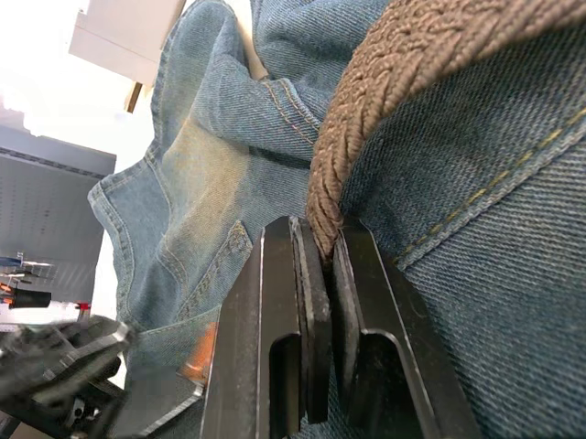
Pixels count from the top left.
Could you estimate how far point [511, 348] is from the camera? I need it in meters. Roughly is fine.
Estimated at 0.07 m.
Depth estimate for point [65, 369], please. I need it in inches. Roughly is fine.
It's about 6 in away.
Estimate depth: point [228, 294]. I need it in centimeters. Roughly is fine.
Looks like 7 cm.
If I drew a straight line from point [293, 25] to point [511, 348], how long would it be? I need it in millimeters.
Best guess: 117 mm.
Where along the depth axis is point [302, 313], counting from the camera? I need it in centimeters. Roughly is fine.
Around 6 cm.
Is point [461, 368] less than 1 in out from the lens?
No.
